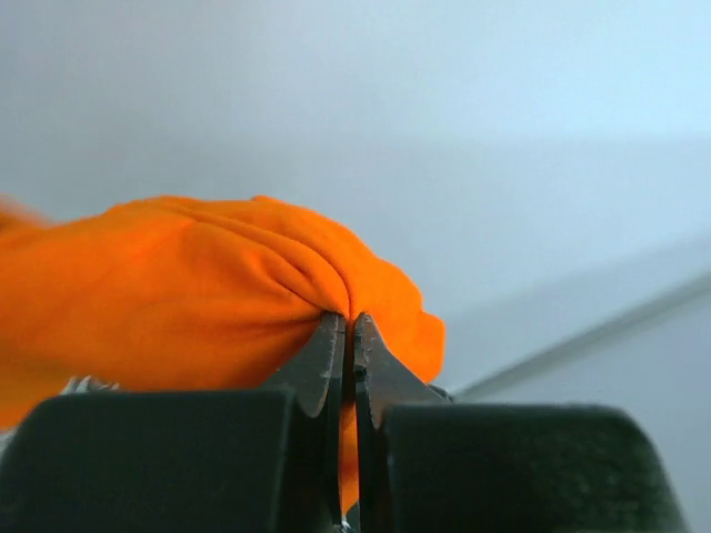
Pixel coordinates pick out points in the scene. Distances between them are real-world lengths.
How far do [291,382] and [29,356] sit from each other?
102mm

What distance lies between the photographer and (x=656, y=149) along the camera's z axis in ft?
1.619

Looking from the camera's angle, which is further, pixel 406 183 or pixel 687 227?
pixel 687 227

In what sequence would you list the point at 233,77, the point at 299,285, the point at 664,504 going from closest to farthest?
the point at 664,504, the point at 299,285, the point at 233,77

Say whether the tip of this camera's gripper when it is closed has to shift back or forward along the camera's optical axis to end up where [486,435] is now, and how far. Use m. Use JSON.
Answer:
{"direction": "back", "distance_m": 0.112}

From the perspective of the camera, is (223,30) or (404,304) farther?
(223,30)

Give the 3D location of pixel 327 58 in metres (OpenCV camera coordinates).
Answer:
(-0.024, -0.170, 0.345)

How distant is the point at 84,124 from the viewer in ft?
1.194

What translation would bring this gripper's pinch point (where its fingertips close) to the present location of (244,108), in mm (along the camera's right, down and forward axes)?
(-95, -159, 222)

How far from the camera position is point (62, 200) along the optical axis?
428 mm

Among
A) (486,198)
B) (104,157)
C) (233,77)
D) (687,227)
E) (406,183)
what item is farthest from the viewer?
(687,227)

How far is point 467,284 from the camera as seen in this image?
66.7 cm

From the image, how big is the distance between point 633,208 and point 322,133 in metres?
0.443

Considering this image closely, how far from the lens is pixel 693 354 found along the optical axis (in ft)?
2.431

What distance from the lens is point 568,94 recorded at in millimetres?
413

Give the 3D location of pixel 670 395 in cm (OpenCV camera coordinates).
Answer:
(54.8, 21.9, 74.8)

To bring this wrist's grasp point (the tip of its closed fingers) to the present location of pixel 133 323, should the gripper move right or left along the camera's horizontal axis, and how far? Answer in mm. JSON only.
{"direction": "left", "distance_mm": 66}

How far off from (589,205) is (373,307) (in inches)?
20.82

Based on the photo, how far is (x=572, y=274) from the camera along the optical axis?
68.9cm

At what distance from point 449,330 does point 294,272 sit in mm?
703

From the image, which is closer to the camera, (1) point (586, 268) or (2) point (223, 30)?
(2) point (223, 30)

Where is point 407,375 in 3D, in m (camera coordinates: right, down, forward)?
(0.011, 0.022, 0.091)

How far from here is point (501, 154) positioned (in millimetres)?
460

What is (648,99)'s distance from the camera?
435 mm

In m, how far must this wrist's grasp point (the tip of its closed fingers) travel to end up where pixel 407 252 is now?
0.434

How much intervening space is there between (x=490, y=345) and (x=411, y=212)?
47.4cm
